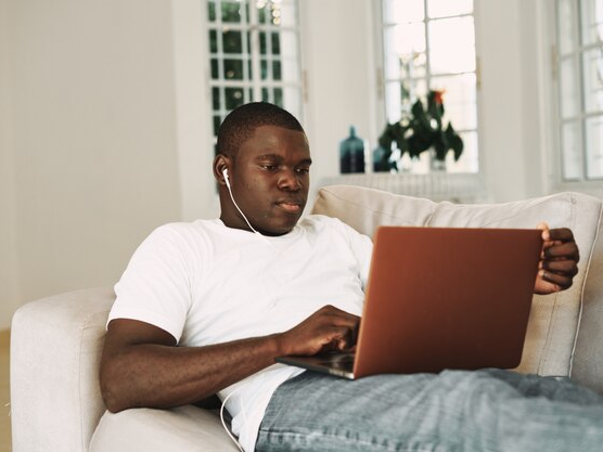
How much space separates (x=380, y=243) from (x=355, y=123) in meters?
4.82

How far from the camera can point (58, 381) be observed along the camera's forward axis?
169 cm

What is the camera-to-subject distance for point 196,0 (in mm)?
5544

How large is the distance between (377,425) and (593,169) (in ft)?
13.3

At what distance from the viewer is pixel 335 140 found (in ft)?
19.6

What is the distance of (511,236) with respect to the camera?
4.73 ft

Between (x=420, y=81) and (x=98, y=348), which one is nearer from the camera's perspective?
(x=98, y=348)

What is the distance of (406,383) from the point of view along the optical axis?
1.40 meters

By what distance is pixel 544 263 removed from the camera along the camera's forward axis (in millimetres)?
1665

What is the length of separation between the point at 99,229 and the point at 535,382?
4.42 meters

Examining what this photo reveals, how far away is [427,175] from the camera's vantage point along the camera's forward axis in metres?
4.56

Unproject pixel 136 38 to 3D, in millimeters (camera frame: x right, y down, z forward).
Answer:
(-1070, -1214, 5443)

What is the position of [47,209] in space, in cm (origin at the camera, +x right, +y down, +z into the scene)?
(-165, -11, 547)

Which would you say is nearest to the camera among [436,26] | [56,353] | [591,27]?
[56,353]

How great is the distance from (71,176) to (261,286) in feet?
13.1

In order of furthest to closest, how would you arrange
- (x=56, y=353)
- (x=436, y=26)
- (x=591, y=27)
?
1. (x=436, y=26)
2. (x=591, y=27)
3. (x=56, y=353)

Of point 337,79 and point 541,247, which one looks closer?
point 541,247

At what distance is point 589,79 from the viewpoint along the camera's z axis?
4.97 metres

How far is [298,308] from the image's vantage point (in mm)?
1751

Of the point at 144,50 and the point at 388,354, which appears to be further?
the point at 144,50

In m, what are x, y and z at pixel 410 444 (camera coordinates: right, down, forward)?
(0.17, 0.34, 1.29)

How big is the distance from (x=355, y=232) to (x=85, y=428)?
2.53ft

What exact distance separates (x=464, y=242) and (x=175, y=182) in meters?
4.18
